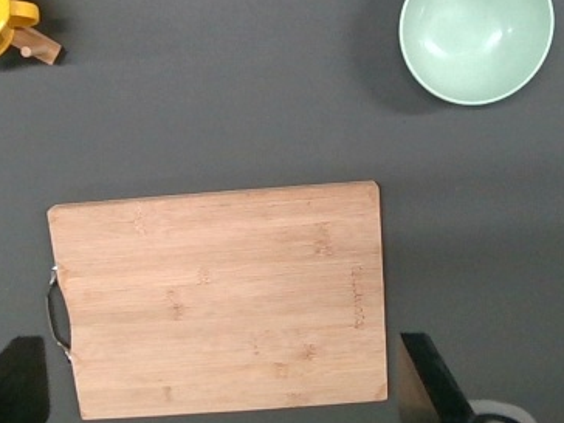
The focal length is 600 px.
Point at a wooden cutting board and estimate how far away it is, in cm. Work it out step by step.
Pixel: (231, 301)
Opposite edges: (68, 313), (382, 290)
Span in the image = sqrt((382 - 68)^2 + (313 - 290)^2) = 315 px
Actual span ≈ 32.4 cm
Distance = focal length * actual span / span in the image = 600 * 32.4 / 315 = 61.7 cm
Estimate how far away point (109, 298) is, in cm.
61.6
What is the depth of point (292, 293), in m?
0.613
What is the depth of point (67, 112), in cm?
59.4
